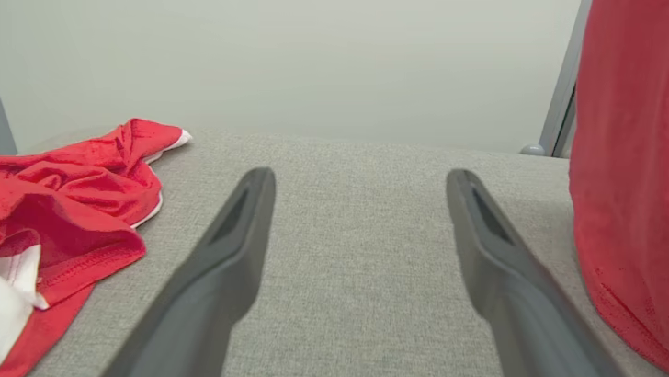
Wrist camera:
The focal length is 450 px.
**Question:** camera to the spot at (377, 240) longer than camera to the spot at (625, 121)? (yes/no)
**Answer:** yes

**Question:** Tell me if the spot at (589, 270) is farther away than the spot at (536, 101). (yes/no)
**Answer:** no

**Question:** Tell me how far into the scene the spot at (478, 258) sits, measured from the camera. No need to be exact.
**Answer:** about 0.08 m

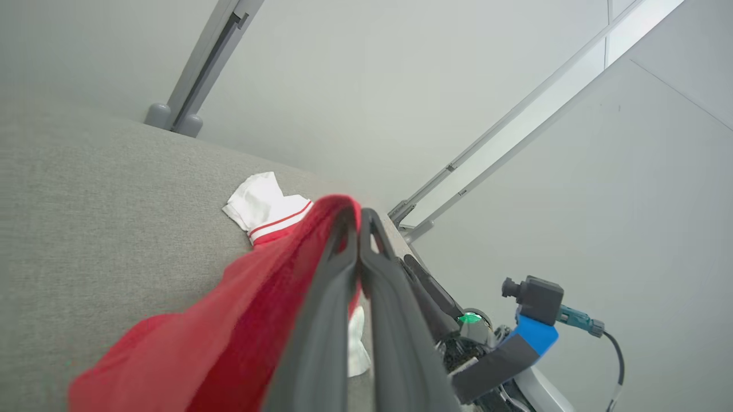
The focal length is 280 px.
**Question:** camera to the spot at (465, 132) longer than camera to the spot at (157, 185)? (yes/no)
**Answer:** yes

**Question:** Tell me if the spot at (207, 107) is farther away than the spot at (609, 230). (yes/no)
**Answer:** no

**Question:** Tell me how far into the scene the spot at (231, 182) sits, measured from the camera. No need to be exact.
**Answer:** about 0.37 m

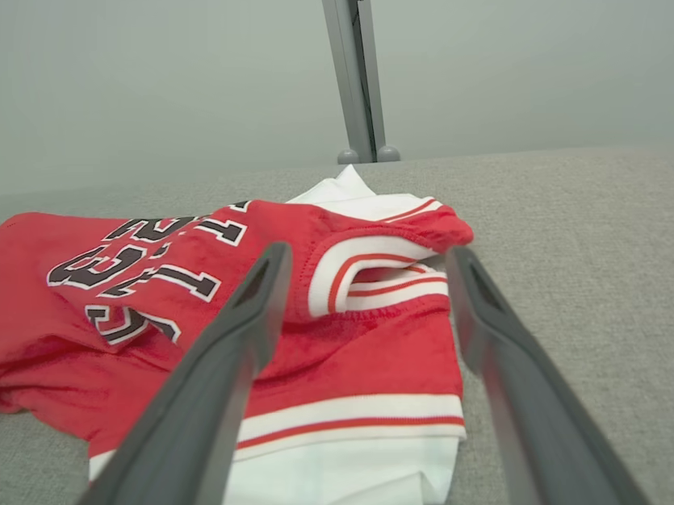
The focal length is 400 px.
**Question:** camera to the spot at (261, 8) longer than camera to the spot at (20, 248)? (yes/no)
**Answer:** yes

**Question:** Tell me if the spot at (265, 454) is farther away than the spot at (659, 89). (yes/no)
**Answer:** no

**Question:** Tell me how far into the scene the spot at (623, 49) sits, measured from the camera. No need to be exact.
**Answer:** about 0.48 m

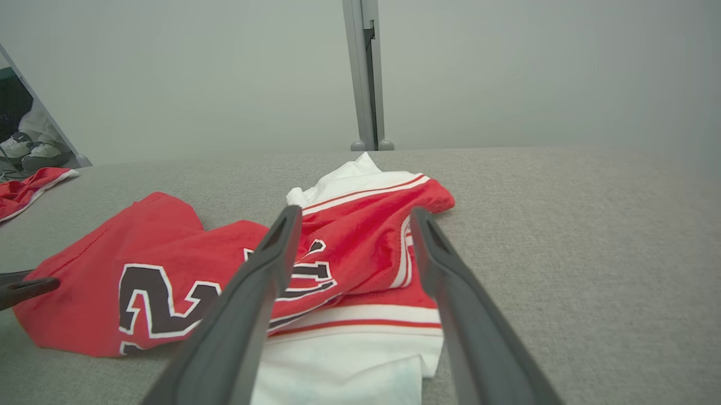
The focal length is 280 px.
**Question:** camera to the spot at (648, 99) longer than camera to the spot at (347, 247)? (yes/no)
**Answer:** yes

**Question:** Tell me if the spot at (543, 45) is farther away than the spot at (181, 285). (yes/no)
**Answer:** yes

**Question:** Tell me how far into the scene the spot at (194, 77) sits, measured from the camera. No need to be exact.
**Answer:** about 0.66 m

